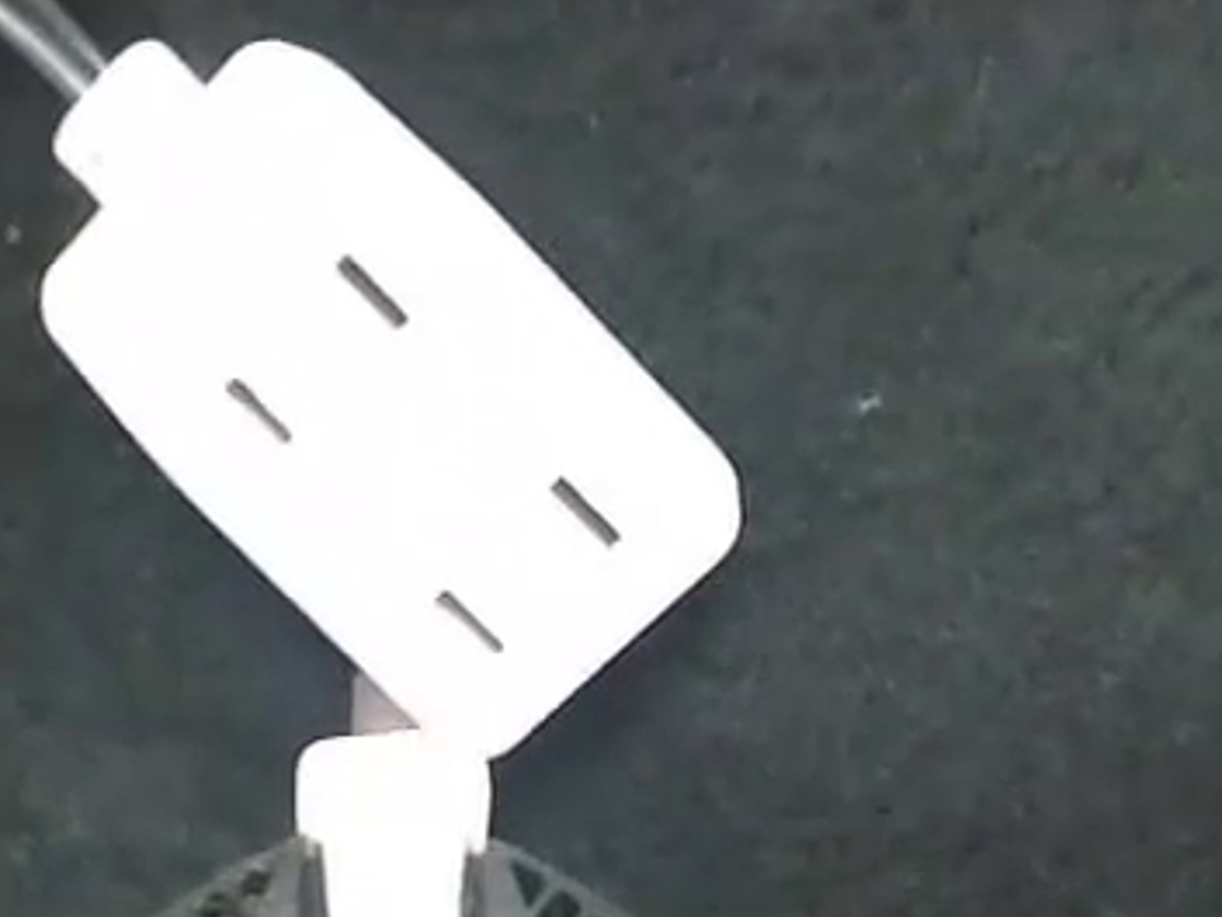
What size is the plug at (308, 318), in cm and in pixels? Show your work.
Physical size ≈ 5.5 cm
Edge pixels: (91, 92), (624, 649)
Size in pixels = √((624 − 91)² + (649 − 92)²) = 771 px
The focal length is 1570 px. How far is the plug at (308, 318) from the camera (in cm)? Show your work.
Depth = focal length × physical size / size in pixels = 1570 × 5.5 / 771 = 11.2 cm
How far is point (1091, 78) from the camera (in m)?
0.12
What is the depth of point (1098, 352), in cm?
12.5
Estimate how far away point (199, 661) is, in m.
0.14
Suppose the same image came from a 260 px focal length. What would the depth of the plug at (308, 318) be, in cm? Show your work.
Depth = focal length × physical size / size in pixels = 260 × 5.5 / 771 = 1.9 cm
